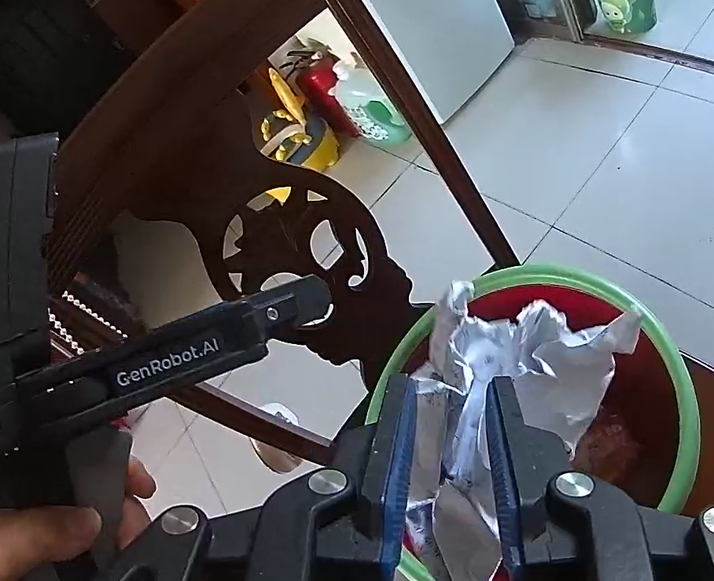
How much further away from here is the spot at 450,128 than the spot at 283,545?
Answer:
The spot at 450,128 sits 147.9cm further back.
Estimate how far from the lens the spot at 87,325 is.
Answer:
The spot at 87,325 sits about 40.0cm away.
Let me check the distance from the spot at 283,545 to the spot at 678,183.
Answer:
About 124.3cm apart.
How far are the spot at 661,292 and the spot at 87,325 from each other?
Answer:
My estimate is 102.7cm.
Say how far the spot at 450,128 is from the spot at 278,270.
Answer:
About 126.5cm apart.
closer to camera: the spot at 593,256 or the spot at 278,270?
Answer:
The spot at 278,270 is the nearer one.
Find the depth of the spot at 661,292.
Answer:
Roughly 89.4cm.
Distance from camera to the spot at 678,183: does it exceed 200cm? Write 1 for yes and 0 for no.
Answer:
0
